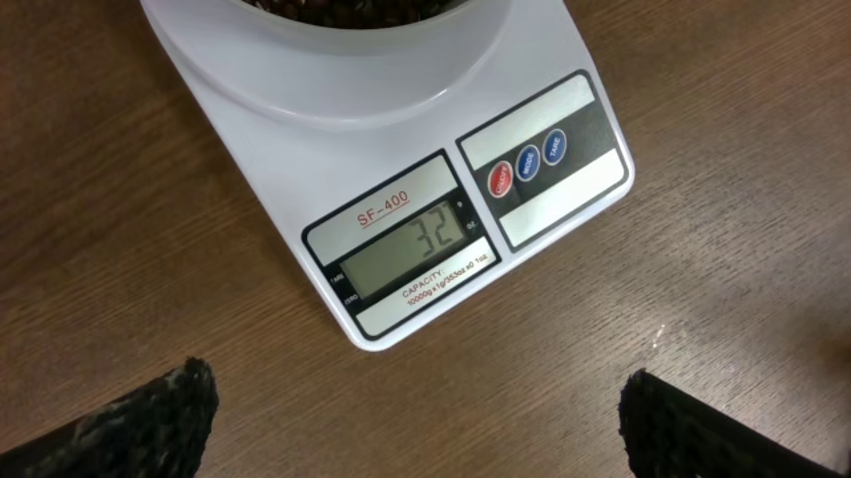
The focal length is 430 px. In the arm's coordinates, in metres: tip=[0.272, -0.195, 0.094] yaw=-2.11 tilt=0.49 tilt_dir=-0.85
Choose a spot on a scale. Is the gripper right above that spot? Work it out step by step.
Scale: pixel (400, 159)
Where the gripper would land: (391, 322)
Offset right in the picture ≈ 0.003 m
Offset up in the picture ≈ 0.066 m
Picture right, in the arm's axes = (cos(yaw), sin(yaw)) = (cos(-2.11), sin(-2.11)) = (-0.513, -0.858)
Picture up, in the arm's axes = (-sin(yaw), cos(yaw)) = (0.858, -0.513)
Move = offset right × picture right + offset up × picture up = 0.003 × (-0.513, -0.858) + 0.066 × (0.858, -0.513) = (0.055, -0.036) m
Goal = tip + move = (0.272, -0.195) + (0.055, -0.036) = (0.327, -0.231) m
Distance to move = √(0.055² + (-0.036)²) = 0.066 m
Lined up (within 0.02 m)? 0.066 ≥ 0.02, so no
